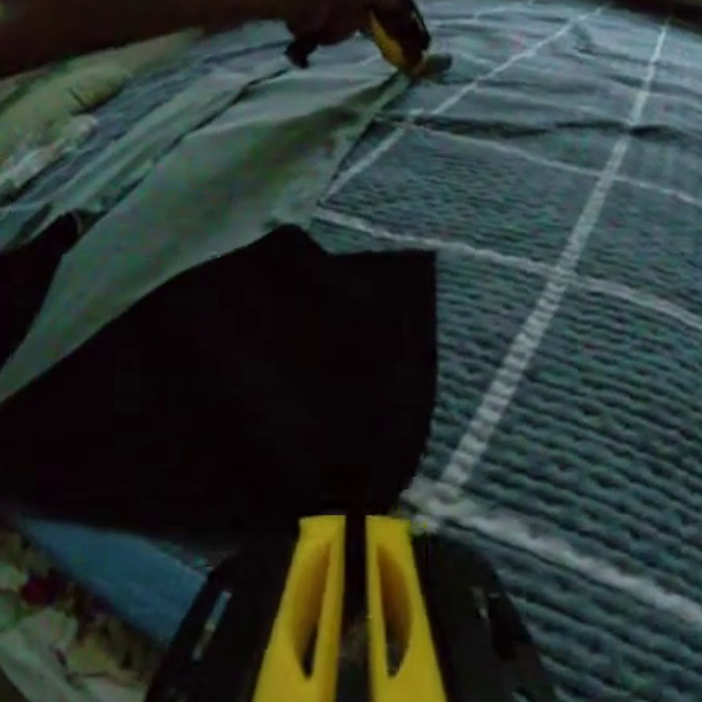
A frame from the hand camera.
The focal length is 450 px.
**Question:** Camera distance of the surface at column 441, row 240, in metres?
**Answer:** 0.364 metres

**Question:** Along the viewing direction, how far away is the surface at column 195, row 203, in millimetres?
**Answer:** 482 millimetres

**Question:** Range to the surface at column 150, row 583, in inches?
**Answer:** 8.2 inches

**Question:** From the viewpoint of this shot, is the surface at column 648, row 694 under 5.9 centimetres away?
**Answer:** no

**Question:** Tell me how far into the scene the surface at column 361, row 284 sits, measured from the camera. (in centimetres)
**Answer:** 33.4 centimetres

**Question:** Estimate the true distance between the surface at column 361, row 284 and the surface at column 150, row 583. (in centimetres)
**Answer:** 23.9 centimetres

